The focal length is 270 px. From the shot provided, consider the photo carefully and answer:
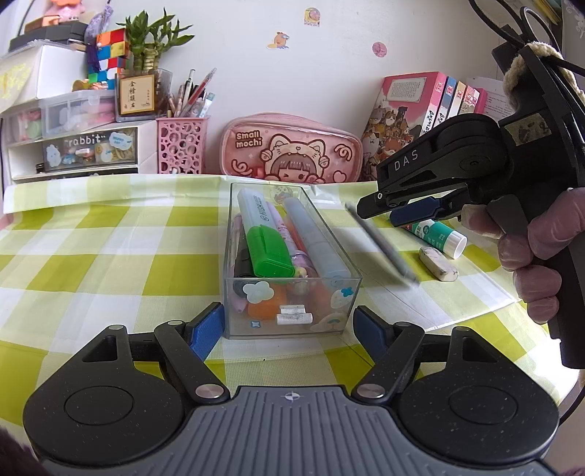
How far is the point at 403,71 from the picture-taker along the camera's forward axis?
429mm

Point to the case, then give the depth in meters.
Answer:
(289, 305), 0.142 meters

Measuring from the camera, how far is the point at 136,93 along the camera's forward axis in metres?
0.301

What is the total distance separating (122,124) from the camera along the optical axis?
28.9 cm

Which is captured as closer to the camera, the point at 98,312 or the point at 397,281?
the point at 98,312

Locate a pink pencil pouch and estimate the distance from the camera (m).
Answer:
[292, 154], 0.388 m

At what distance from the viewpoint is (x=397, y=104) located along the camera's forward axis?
38.6 centimetres

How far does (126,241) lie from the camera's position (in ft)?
0.741

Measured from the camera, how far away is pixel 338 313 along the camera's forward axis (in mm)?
153

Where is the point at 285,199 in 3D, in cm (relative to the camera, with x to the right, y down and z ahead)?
(-0.6, -4.4, 24.8)

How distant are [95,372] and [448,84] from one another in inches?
18.15

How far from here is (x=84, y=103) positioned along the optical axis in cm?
22.4

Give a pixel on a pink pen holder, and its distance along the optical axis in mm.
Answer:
[181, 146], 370 mm

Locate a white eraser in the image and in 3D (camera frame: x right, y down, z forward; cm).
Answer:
[438, 262], at (14.5, 1.5, 24.2)

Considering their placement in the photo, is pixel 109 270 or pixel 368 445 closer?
pixel 368 445

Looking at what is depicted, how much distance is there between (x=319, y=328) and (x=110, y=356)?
0.372ft

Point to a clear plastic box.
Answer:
(234, 252)

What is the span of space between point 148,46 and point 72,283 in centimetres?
35.7

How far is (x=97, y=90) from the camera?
24.0 cm

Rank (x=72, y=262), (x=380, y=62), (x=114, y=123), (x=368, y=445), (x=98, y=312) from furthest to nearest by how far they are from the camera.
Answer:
(x=380, y=62) → (x=114, y=123) → (x=72, y=262) → (x=98, y=312) → (x=368, y=445)

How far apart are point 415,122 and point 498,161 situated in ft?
0.922

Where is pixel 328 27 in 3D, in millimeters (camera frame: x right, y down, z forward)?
(65, -389, 367)
